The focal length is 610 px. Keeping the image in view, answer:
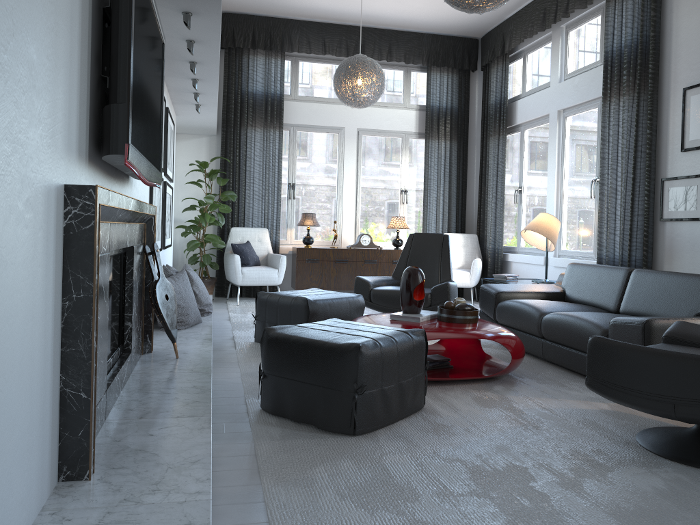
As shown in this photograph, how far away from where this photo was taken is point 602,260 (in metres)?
5.18

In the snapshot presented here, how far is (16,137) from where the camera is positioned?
1162mm

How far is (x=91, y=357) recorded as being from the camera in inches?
61.7

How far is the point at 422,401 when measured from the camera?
109 inches

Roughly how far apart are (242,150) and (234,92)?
67 centimetres

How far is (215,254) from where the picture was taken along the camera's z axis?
713 centimetres

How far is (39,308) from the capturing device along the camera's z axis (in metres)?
1.35

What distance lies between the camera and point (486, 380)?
3.35 m

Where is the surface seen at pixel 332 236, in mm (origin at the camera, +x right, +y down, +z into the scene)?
(-215, -25, 7454)

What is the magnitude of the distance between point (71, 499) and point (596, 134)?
5280mm

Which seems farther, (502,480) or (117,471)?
(502,480)

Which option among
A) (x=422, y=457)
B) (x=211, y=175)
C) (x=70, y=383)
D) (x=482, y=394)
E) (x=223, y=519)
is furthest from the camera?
(x=211, y=175)

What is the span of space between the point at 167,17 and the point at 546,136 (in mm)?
4452

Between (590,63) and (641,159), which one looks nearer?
(641,159)

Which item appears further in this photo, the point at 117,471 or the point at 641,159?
the point at 641,159

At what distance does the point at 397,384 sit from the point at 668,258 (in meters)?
2.99

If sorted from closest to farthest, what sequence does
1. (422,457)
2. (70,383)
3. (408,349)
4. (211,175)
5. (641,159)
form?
(70,383) < (422,457) < (408,349) < (641,159) < (211,175)

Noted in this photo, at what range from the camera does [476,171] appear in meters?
7.83

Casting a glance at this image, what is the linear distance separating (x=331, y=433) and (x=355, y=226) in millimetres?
5151

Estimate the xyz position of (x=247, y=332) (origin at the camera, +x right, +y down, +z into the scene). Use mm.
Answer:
(-801, 735, 4716)

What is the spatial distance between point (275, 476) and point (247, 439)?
1.28ft

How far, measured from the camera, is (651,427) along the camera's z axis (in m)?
2.61

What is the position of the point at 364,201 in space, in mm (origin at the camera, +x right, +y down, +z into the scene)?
(183, -459, 7539)
